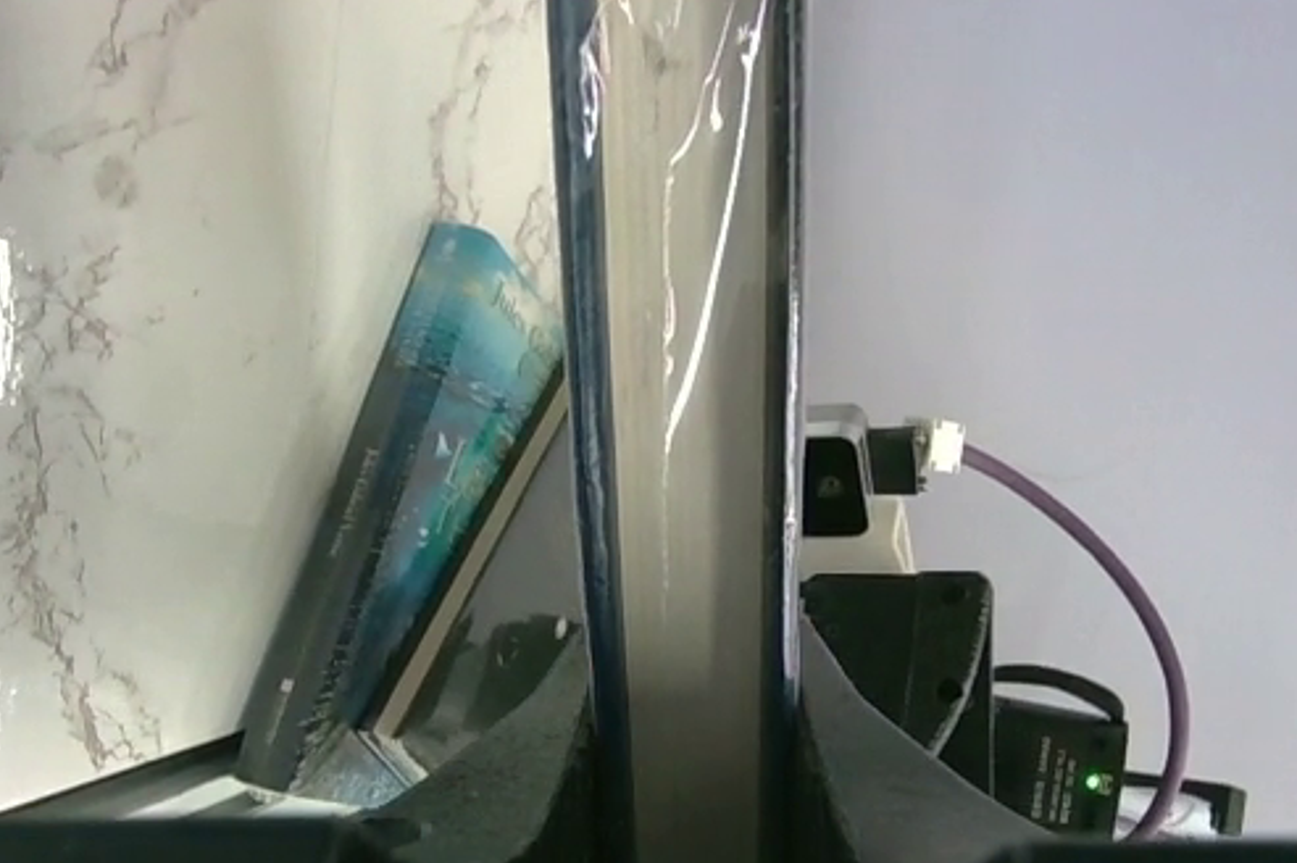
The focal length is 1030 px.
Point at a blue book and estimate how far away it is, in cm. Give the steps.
Position in the image: (464, 403)
Edges: (337, 730), (515, 268)
Span in the image = √((515 - 337)² + (730 - 268)²) = 495 px
Actual span ≈ 18.8 cm
Depth = focal length × actual span / span in the image = 1030 × 18.8 / 495 = 39.1 cm
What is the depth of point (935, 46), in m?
0.807
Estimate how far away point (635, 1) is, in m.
0.073
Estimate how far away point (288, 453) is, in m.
0.347
